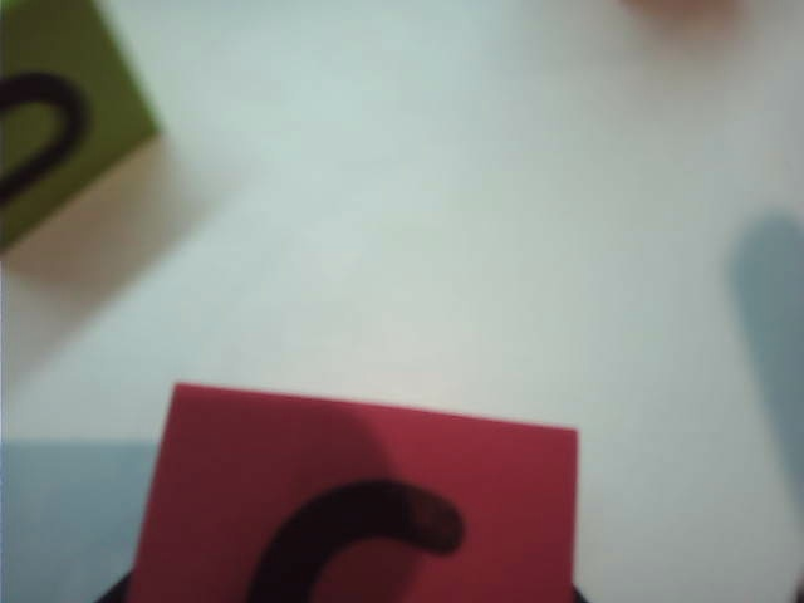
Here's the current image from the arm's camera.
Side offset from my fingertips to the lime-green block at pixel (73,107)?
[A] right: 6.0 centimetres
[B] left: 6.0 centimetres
[B] left: 6.0 centimetres
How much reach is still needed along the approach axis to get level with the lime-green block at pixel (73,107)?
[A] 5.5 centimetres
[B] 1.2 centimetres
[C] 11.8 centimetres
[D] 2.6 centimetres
[A] 5.5 centimetres
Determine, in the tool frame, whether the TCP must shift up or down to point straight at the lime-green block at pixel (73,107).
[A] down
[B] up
[B] up
